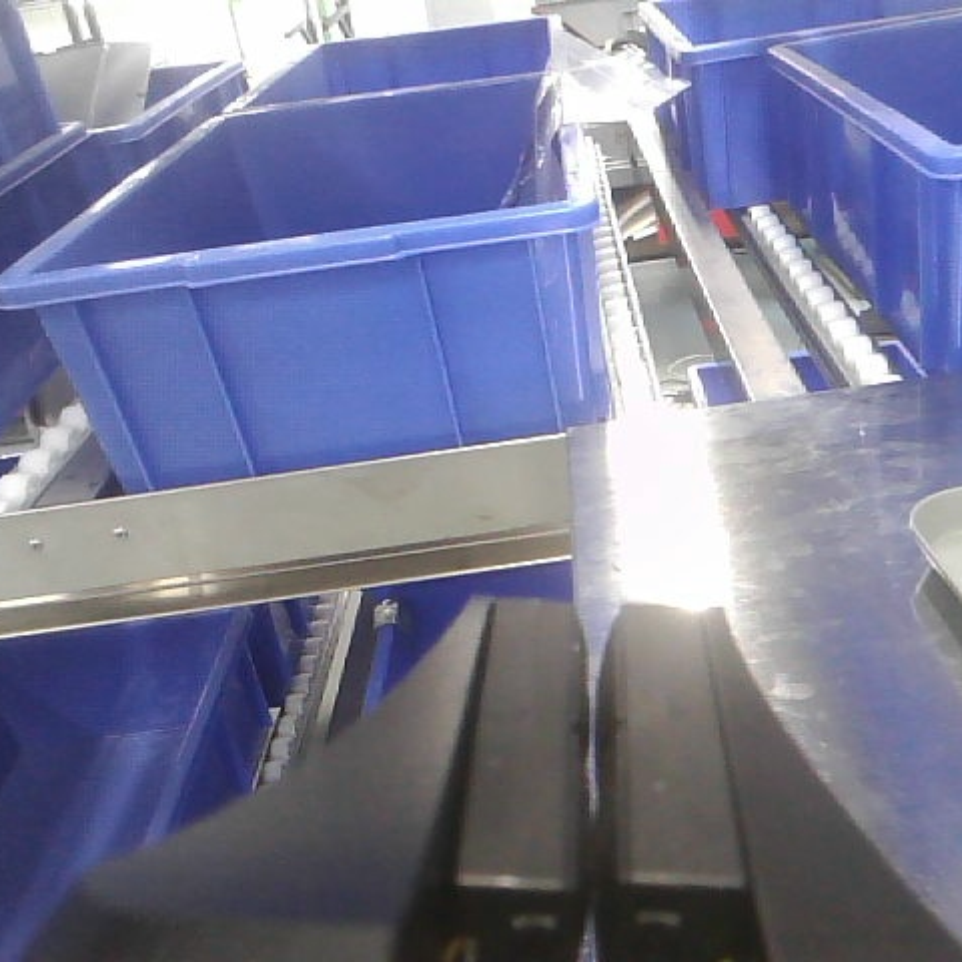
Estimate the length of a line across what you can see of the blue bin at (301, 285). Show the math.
True span ≈ 32.0 cm
Opposite edges: (45, 322), (591, 245)
Span in pixels = sqrt((591 - 45)^2 + (322 - 245)^2) = 551 px
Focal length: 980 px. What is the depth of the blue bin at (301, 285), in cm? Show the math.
Depth = focal length * true span / span in pixels = 980 * 32.0 / 551 = 56.9 cm
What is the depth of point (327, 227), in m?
1.014
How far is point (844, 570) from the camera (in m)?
0.420
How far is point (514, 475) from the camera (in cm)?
63.1
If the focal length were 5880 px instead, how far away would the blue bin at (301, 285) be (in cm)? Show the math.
Depth = focal length * true span / span in pixels = 5880 * 32.0 / 551 = 341.5 cm
